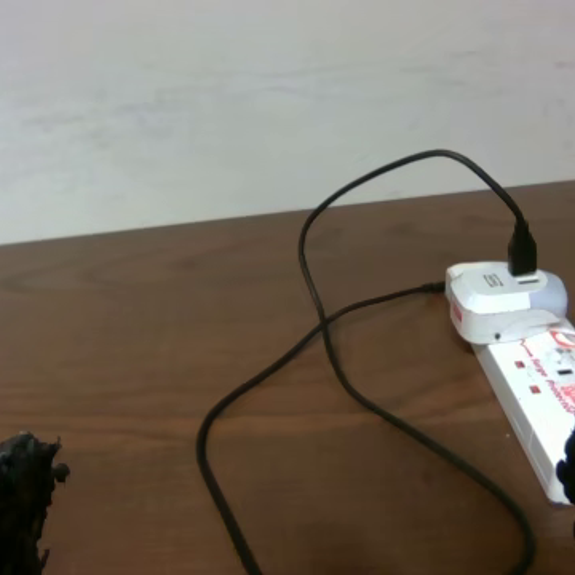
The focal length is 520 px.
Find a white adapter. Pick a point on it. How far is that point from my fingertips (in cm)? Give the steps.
Where the fingertips would meet: at (291, 475), depth: about 9.5 cm
White adapter: at (505, 305), depth: about 31.9 cm
Forward = object depth - fingertip depth = 31.9 - 9.5 = 22.4 cm
Right of the fingertips: about 13.2 cm
Down from the fingertips: about -2.2 cm
Total distance = sqrt(forward^2 + right^2 + down^2) = sqrt(22.4^2 + 13.2^2 + (-2.2)^2) = 26.1 cm
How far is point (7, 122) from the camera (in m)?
0.556
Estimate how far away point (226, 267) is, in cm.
51.8
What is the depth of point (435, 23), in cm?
51.2
